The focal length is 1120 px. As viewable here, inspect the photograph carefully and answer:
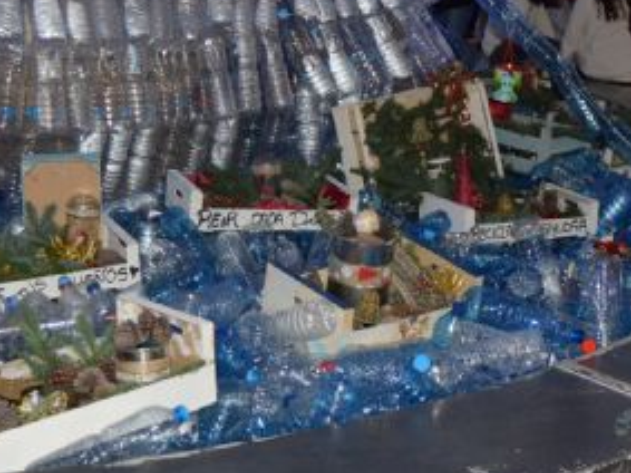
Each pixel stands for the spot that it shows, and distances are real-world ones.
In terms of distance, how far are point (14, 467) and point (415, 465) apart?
2.77ft

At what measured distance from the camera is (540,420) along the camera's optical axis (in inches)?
99.6

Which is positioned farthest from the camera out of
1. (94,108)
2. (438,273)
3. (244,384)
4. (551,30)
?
(551,30)

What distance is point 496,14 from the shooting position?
4634 mm

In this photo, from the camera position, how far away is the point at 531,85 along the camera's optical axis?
5.51 metres

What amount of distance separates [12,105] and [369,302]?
5.26ft

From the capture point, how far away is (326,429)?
2478 mm

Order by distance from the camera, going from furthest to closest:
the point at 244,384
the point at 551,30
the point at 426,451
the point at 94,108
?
the point at 551,30 → the point at 94,108 → the point at 244,384 → the point at 426,451

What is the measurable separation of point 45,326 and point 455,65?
2.36 metres

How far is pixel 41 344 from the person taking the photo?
277 centimetres

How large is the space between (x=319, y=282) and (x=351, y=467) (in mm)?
1046

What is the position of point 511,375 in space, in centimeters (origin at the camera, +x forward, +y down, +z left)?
(305, 38, -54)

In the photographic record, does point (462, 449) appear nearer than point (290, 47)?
Yes

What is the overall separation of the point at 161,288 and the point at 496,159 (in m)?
1.57

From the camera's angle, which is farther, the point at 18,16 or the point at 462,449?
the point at 18,16

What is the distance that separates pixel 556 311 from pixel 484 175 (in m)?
0.93

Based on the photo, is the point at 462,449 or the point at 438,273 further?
the point at 438,273

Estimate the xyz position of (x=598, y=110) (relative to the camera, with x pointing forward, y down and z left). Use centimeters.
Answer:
(472, -54, -122)

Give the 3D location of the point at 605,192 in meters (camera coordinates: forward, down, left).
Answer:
(4.54, -0.18, -1.20)

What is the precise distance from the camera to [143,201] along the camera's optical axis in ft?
13.3

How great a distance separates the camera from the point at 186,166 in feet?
14.8

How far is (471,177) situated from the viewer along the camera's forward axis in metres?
4.34

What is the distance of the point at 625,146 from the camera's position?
4.71m
